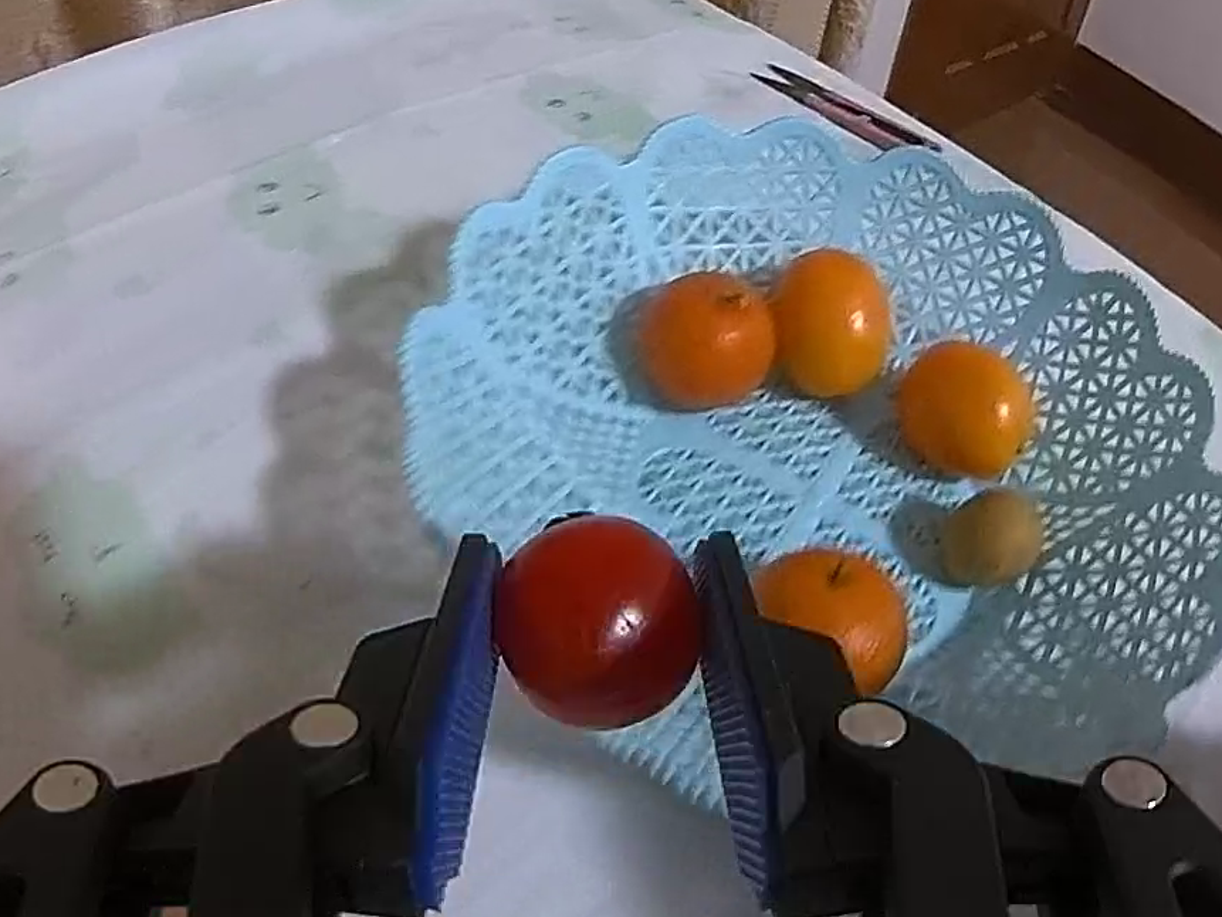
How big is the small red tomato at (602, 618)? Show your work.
True span: about 2.7 cm
Opposite edges: (516, 680), (681, 562)
Span in pixels = sqrt((681 - 516)^2 + (680 - 562)^2) = 203 px
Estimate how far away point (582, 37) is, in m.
0.418
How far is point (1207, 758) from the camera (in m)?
0.176
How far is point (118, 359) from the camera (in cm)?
24.7
